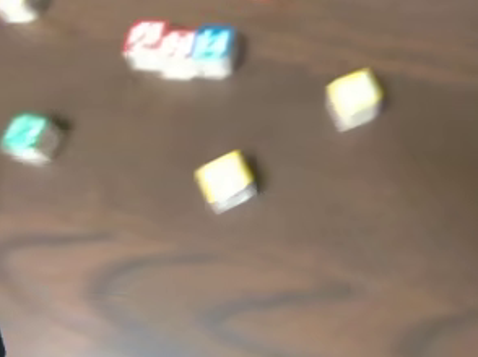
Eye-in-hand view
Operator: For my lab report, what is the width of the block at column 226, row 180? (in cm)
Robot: 3.9
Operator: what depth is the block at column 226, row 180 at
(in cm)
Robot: 39.9
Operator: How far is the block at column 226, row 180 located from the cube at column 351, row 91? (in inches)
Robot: 4.7
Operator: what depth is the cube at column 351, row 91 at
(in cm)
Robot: 41.3
